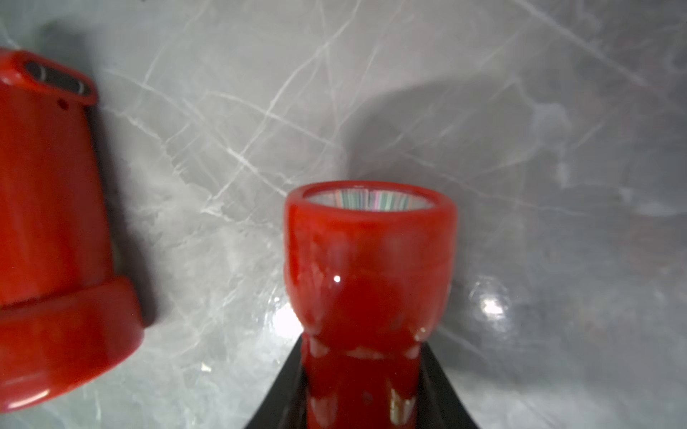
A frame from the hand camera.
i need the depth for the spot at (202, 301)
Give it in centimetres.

Maybe 11.6 cm.

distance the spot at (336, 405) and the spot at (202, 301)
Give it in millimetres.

Roughly 86 mm in a straight line.

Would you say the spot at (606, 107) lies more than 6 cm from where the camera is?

Yes

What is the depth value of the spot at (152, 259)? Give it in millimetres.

About 118 mm.

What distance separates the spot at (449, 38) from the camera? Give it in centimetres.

Close to 7.8 cm.

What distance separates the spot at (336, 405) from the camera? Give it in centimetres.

The depth is 6.4 cm.

